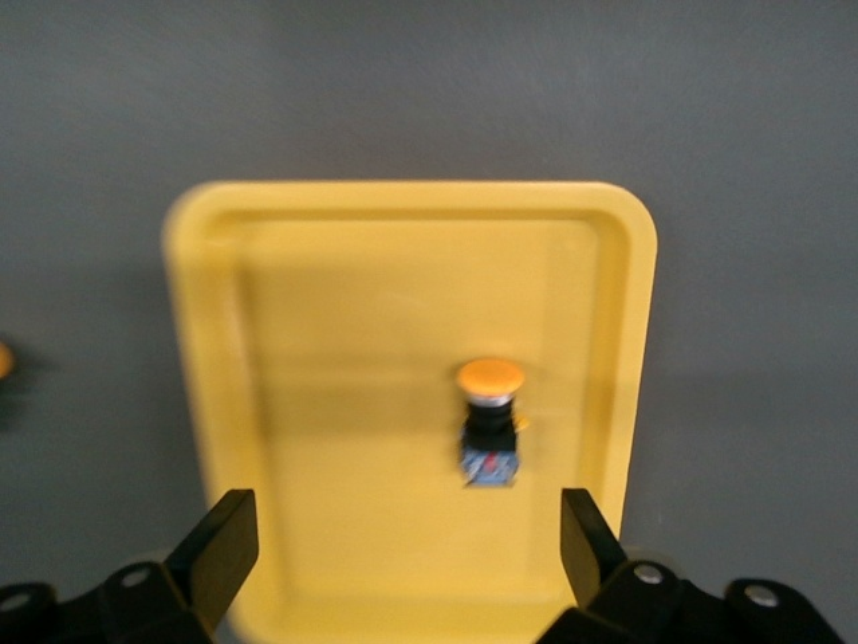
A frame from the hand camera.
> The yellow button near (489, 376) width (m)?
Approximately 0.039m
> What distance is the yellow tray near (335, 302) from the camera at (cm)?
Approximately 31.8cm
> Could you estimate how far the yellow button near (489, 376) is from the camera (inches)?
Approximately 12.3in
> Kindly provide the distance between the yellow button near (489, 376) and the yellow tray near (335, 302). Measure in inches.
Approximately 4.1in
